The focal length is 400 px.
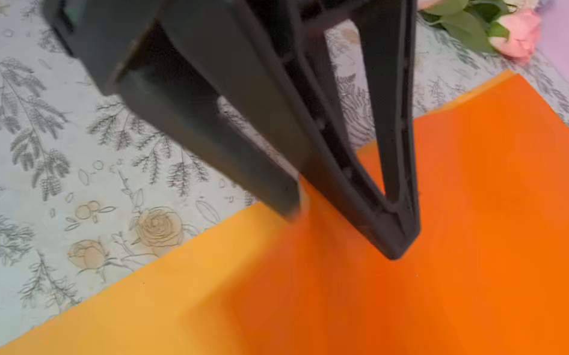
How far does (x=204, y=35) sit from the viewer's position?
9.0 centimetres

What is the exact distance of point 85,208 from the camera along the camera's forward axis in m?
0.258

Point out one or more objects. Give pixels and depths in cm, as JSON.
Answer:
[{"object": "orange wrapping paper", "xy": [489, 301], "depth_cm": 28.1}]

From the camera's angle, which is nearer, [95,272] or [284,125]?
[284,125]

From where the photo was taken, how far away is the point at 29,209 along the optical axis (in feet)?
0.820

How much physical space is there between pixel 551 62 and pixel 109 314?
609mm

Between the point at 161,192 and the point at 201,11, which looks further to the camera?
the point at 161,192

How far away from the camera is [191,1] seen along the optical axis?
86 millimetres

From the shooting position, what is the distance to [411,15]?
0.383ft

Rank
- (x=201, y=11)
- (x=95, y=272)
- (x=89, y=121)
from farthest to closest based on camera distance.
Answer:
(x=89, y=121) → (x=95, y=272) → (x=201, y=11)

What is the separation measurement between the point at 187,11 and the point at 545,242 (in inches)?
14.16

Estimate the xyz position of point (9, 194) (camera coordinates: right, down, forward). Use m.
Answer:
(-0.152, 0.011, 0.252)

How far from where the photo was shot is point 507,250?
1.031 ft

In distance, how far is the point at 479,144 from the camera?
38.0 cm

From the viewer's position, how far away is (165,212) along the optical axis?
0.267m

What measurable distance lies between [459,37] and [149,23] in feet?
1.517

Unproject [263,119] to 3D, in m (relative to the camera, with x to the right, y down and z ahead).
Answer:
(-0.004, -0.012, 0.097)
